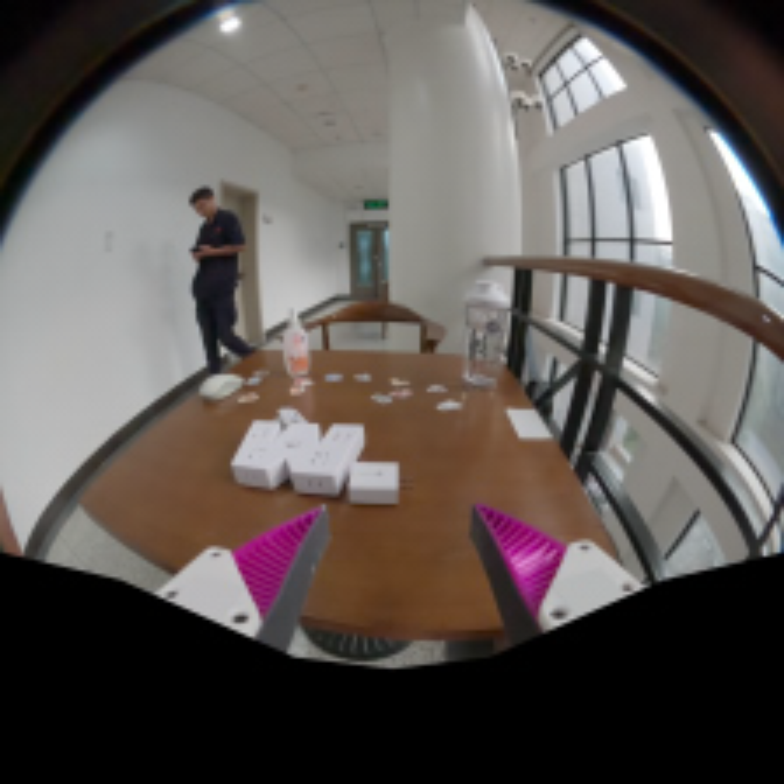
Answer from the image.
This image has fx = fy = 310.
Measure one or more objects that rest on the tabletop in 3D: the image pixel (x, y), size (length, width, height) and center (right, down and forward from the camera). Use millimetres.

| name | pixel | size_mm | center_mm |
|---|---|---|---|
| small white box | [369, 481] | [51, 38, 24] | [-20, 102, 324] |

